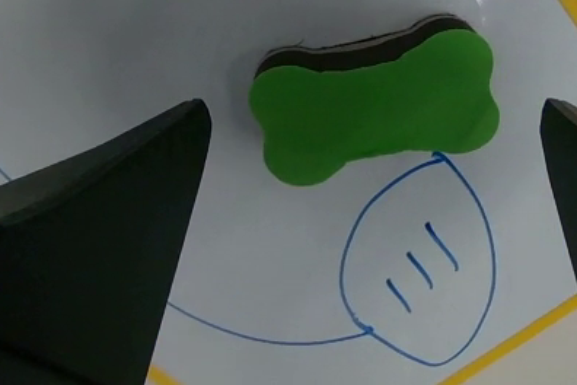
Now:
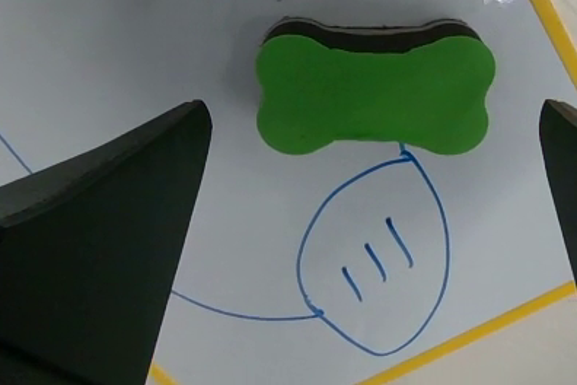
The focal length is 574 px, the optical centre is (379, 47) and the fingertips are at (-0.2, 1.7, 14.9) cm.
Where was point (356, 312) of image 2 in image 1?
[406, 324]
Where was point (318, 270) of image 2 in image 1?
[362, 287]
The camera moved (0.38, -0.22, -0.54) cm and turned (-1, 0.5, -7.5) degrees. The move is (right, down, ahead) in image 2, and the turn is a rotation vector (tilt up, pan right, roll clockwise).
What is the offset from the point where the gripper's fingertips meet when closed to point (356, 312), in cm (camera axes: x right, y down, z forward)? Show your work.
Match in image 1: (406, 324)
Lens distortion: small
Without the rotation = (406, 324) rotated by (1, -0.5, 7.5) degrees = (365, 313)
Disparity in x = 365 - 356 = 9 px, too small to triangulate
Estimated depth ~ 23.1 cm
Right of the camera = (x - centre x) * depth / focal length = (356 - 379) * 23.1 / 574 = -0.9 cm
Down from the camera = (y - centre y) * depth / focal length = (312 - 47) * 23.1 / 574 = 10.7 cm
From the fingertips = (right, down, depth) - fingertips = (-0.9, 10.7, 23.1) - (-0.2, 1.7, 14.9) = (-0.7, 9.0, 8.2) cm
Between the fingers? no
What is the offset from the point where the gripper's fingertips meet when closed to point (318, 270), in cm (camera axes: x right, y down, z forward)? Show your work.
Match in image 1: (362, 287)
Lens distortion: small
Without the rotation = (362, 287) rotated by (1, -0.5, 7.5) degrees = (327, 271)
Disparity in x = 327 - 318 = 9 px, too small to triangulate
Estimated depth ~ 22.2 cm
Right of the camera = (x - centre x) * depth / focal length = (318 - 379) * 22.2 / 574 = -2.4 cm
Down from the camera = (y - centre y) * depth / focal length = (270 - 47) * 22.2 / 574 = 8.6 cm
From the fingertips = (right, down, depth) - fingertips = (-2.4, 8.6, 22.2) - (-0.2, 1.7, 14.9) = (-2.2, 6.9, 7.3) cm
Between the fingers? no
